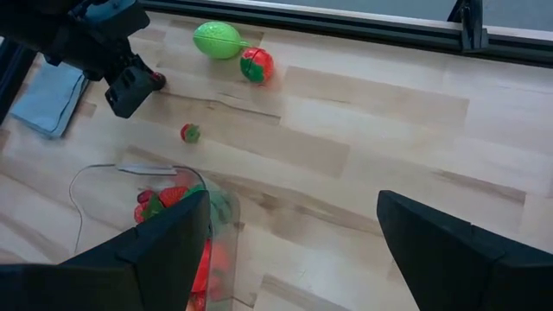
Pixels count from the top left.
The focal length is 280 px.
Between saying the red fruit at <171, 193> is on the photo's right and saying it is on the photo's left, which is accurate, the first or the second?
A: the first
B: the second
B: the second
If you convert top-origin pixel y to y-up coordinates using y' = height - y, which has the larger y', the green lime-like fruit at <218, 40> or the red fruit at <171, 193>?
A: the green lime-like fruit
B: the red fruit
A: the green lime-like fruit
If the gripper visits the red fruit at <171, 193> and then comes home, is the outward part of the trip rightward as seen from the wrist camera?
A: yes
B: no
B: no
